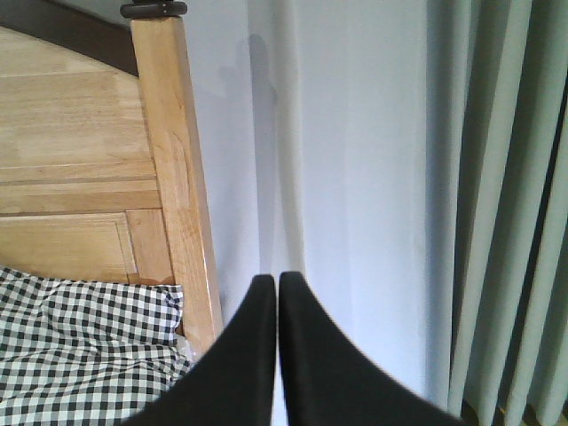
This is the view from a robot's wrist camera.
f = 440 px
Estimate the camera's range to the point at [250, 18]. In mm, please. Digits only.

739

Q: distance between the point at [404, 51] and the point at [136, 71], in mm? Digits only.

427

what depth is the point at [136, 71] at
In mm, please. Digits only.

654

Along the viewing direction, how far away is the point at [404, 51], in mm? Digits only.

728

